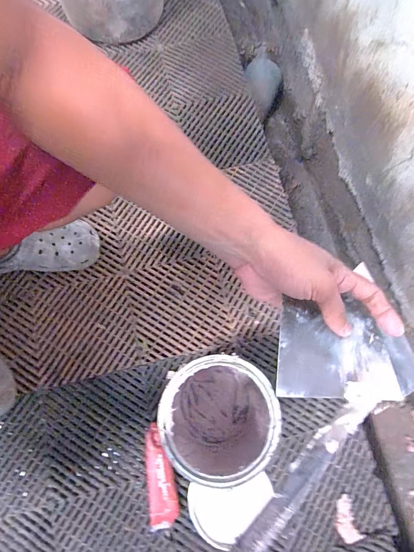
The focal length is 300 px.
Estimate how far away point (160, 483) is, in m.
0.542
